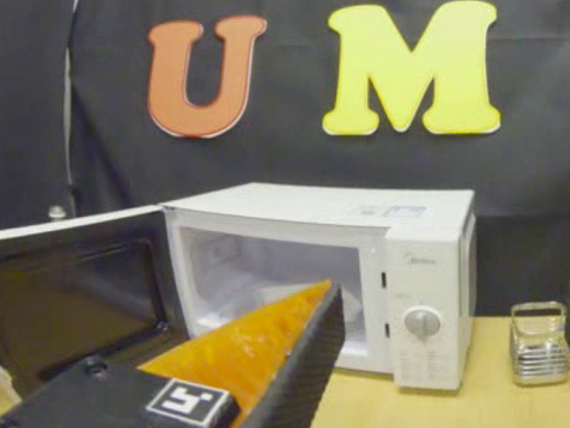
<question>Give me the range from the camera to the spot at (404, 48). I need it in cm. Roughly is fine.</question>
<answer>81 centimetres</answer>
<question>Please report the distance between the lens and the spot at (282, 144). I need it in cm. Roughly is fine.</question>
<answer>95 centimetres</answer>
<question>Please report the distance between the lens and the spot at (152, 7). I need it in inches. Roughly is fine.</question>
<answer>41 inches</answer>
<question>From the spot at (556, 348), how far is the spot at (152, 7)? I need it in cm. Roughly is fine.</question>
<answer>118 centimetres</answer>
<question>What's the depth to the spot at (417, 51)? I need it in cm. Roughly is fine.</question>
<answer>80 centimetres</answer>
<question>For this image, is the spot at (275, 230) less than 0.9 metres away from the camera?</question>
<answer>yes</answer>
